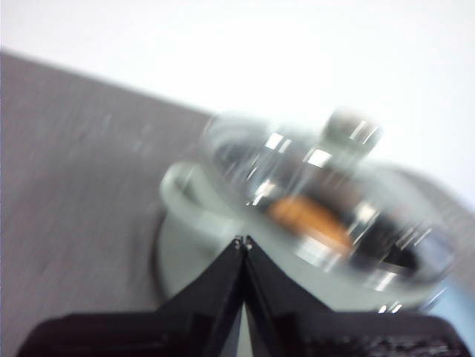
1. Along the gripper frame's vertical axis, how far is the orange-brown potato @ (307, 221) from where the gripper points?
8.9 cm down
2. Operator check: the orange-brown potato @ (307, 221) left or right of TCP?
Right
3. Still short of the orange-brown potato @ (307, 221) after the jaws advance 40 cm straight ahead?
Nope
